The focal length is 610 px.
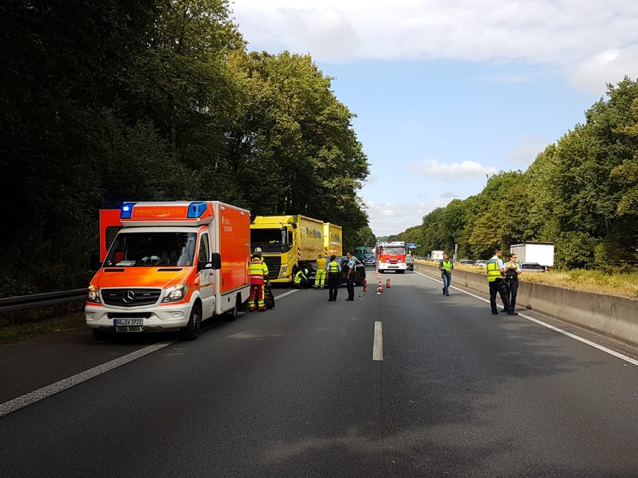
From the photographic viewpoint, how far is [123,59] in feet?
41.3

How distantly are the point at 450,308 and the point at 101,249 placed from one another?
32.9ft

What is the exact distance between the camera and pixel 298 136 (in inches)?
1735

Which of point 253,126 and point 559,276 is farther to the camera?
point 253,126

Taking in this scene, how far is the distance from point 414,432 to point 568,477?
4.51ft

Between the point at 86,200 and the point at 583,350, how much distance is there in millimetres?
14759

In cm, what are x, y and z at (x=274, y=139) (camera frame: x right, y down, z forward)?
(-312, -695, 4260)

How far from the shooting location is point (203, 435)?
513 cm

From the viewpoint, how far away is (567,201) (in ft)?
181

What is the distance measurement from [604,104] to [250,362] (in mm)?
50125

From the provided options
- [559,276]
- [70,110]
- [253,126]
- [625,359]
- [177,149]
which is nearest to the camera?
[625,359]

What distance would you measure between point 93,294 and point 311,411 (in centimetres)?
584

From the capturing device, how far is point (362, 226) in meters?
71.4

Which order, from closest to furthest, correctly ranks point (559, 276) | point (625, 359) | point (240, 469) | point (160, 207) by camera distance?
point (240, 469) < point (625, 359) < point (160, 207) < point (559, 276)

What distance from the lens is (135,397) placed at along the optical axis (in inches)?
256

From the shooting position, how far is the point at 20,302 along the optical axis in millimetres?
12250

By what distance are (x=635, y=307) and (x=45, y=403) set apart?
9.48 metres

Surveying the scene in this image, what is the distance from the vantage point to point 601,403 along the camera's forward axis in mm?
6402

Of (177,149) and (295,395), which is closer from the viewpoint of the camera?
(295,395)

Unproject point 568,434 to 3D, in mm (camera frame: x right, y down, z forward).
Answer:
(2127, 1668, 5292)

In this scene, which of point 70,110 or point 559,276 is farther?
point 559,276

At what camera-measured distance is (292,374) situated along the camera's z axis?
777 cm

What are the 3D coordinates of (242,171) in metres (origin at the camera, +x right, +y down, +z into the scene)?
(-5.23, -4.66, 41.57)
